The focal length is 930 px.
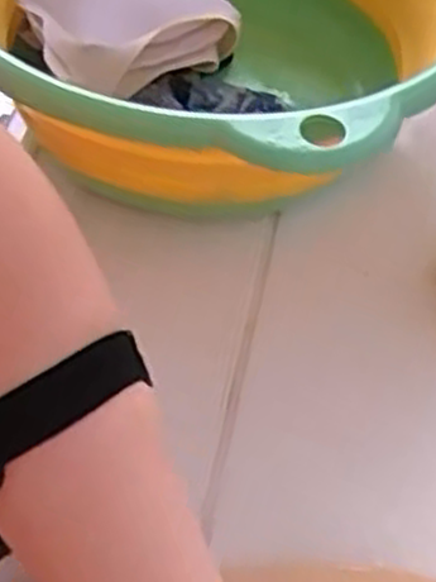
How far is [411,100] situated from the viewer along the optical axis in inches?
18.40

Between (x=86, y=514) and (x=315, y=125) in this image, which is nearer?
(x=86, y=514)

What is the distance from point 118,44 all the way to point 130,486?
32.8 centimetres

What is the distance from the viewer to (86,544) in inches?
12.92

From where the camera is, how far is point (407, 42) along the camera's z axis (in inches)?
25.86

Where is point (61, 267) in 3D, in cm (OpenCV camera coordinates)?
(-5.7, -0.9, 34.4)

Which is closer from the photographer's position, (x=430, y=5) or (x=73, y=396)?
(x=73, y=396)

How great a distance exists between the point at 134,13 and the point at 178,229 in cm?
14.3

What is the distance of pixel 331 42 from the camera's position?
695 mm

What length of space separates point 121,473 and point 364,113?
22.2 centimetres

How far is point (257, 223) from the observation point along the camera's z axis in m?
0.598

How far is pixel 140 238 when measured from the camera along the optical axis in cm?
59.3

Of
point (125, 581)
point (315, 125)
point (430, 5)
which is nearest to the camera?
point (125, 581)

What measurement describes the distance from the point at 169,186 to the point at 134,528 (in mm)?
264

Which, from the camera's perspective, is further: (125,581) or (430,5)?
(430,5)

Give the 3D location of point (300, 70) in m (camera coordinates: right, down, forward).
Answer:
(0.062, -0.168, 0.696)

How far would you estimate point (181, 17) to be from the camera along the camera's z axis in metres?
0.594

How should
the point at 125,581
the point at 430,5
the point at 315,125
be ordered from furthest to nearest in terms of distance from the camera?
1. the point at 430,5
2. the point at 315,125
3. the point at 125,581

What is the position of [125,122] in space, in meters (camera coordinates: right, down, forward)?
(-0.046, -0.085, 0.466)

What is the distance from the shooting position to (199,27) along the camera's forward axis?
59.0cm

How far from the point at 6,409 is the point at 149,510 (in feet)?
0.201

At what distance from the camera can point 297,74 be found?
696 mm

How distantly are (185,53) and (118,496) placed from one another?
1.104ft
